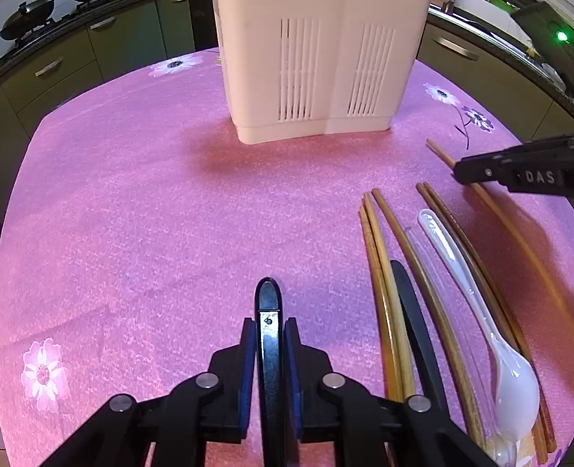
- Let me know the depth of pixel (72, 91). No need to be exact.
- 91 cm.
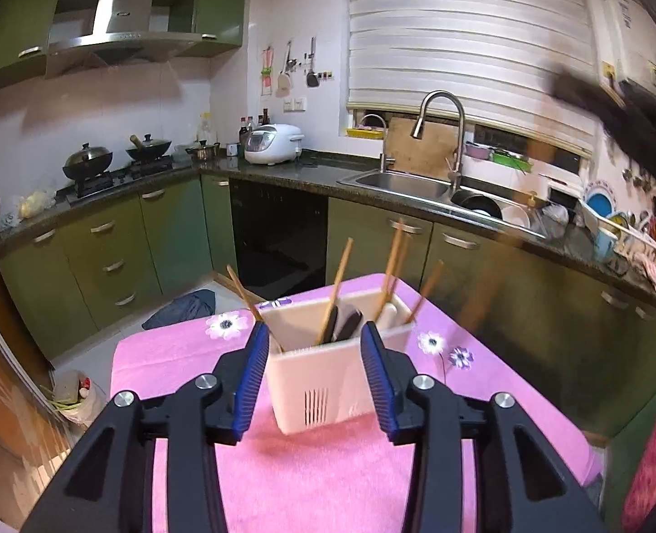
- Let me know the depth of pixel (381, 372). No need to be exact.
- 9 cm.
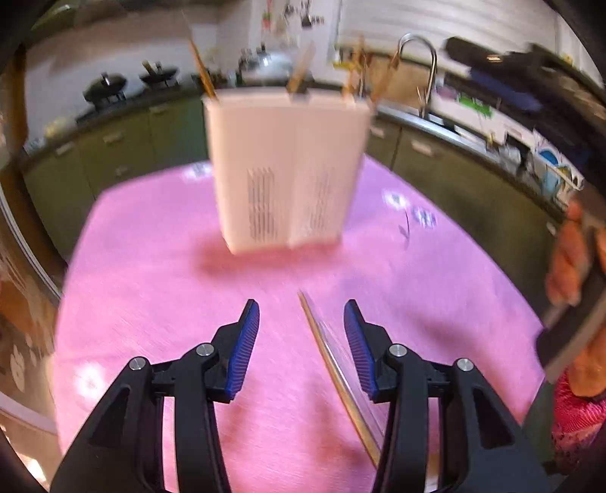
- Let me know the depth of pixel (467, 306). No need to be exact.
- 22 cm.
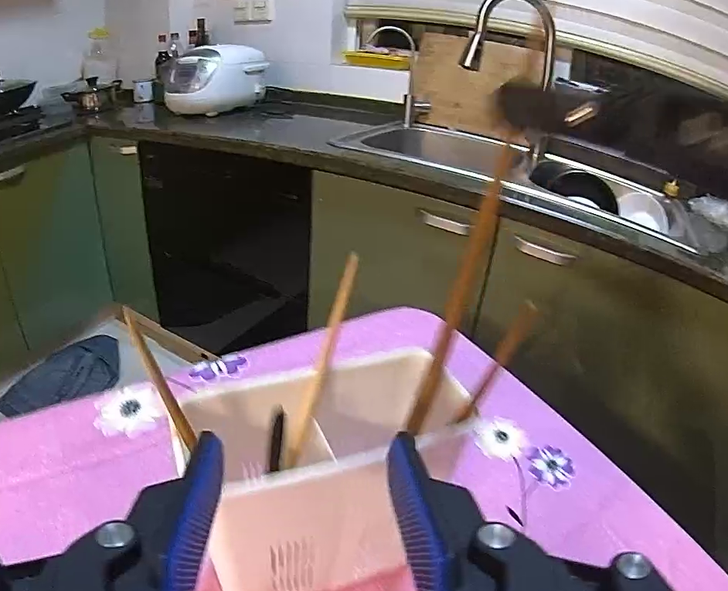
- Let me know the depth of pixel (328, 25). No need to be exact.
- 139 cm.
